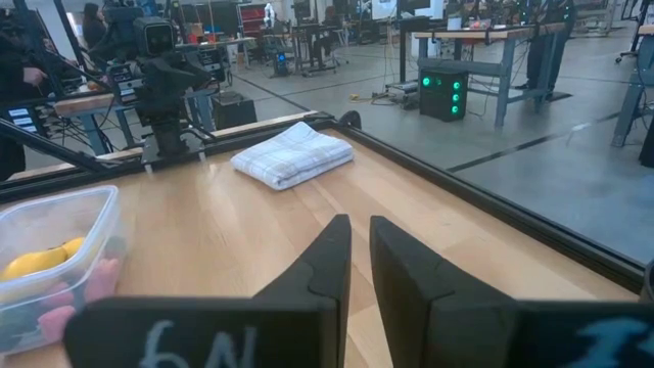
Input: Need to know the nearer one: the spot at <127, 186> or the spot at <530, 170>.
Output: the spot at <127, 186>
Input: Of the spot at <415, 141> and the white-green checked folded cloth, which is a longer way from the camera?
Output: the spot at <415, 141>
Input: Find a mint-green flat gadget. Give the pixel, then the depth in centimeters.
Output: not visible
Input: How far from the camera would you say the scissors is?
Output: can't see any scissors
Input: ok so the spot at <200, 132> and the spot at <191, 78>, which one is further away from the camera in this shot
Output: the spot at <200, 132>
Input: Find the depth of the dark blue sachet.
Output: dark blue sachet not found
